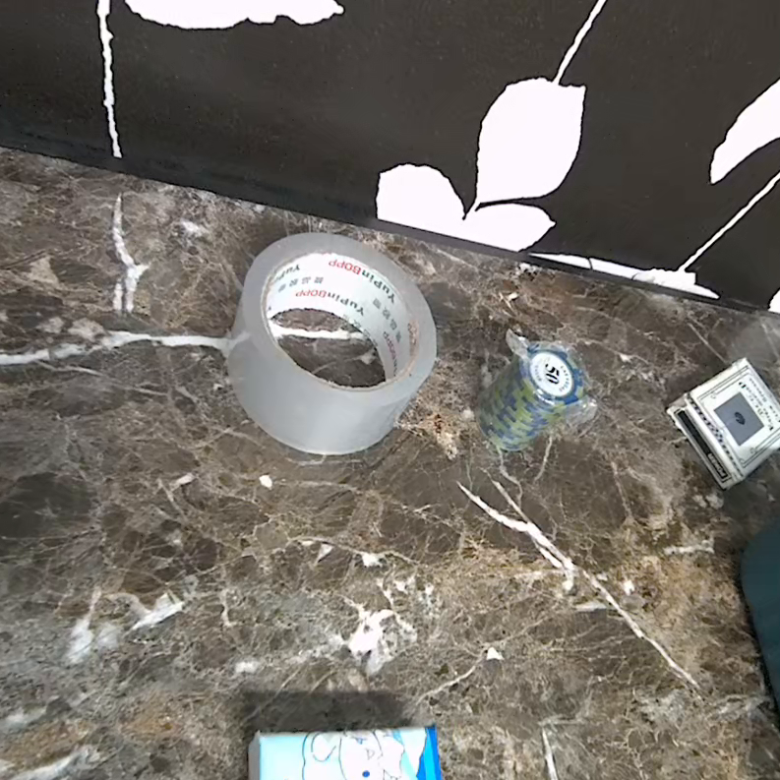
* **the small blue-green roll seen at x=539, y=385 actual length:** 6 centimetres
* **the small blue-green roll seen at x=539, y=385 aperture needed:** 4 centimetres
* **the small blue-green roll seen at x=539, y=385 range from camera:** 35 centimetres
